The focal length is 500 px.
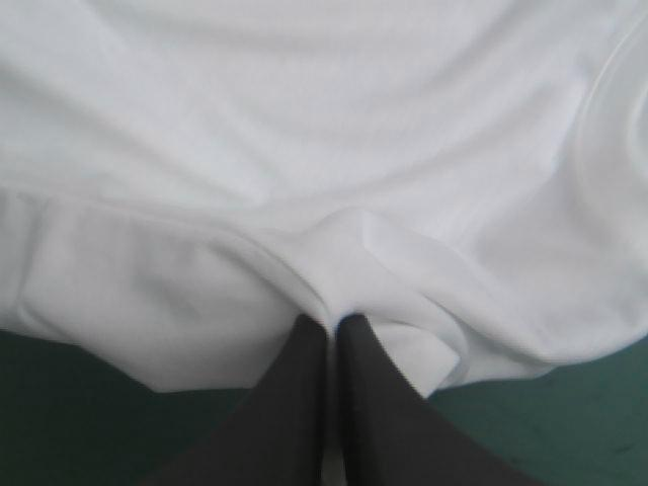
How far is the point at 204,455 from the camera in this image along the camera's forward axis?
6.6cm

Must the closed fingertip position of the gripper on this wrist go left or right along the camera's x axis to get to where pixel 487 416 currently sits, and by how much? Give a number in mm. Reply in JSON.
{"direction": "right", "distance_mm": 66}

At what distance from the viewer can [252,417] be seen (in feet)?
0.250

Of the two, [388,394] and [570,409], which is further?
[570,409]

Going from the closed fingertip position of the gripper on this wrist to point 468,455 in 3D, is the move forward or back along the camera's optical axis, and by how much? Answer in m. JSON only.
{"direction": "back", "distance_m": 0.057}

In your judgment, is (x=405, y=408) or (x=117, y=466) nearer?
(x=405, y=408)

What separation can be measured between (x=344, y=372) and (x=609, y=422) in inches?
6.44

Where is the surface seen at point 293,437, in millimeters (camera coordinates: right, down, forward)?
(-4, 31, 71)

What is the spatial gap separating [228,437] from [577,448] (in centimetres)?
18.8

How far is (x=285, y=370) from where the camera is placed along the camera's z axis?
9.1 cm

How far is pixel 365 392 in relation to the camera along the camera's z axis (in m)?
0.084

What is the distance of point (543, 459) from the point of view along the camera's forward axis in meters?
0.206

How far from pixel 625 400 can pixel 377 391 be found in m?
0.172

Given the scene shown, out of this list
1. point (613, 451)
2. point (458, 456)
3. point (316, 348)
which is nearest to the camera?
point (458, 456)

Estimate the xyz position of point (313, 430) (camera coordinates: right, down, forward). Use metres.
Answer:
(-0.001, 0.030, 0.072)

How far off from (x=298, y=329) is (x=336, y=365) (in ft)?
0.038

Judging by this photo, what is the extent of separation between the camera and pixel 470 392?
0.209 meters

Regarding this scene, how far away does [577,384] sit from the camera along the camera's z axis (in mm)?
206

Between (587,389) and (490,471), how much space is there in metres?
0.174

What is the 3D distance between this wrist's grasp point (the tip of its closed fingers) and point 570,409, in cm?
13.8

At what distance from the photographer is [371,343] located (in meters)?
0.101

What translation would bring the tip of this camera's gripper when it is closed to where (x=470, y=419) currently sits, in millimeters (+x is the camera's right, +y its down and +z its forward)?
(59, 51, 86)

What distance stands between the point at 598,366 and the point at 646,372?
1.9 centimetres

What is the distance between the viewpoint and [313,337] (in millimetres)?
104

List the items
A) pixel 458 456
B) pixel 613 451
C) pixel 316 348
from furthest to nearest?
pixel 613 451 → pixel 316 348 → pixel 458 456

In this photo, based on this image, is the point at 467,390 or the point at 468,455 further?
the point at 467,390

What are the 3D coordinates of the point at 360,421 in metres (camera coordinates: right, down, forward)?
(0.006, 0.031, 0.077)
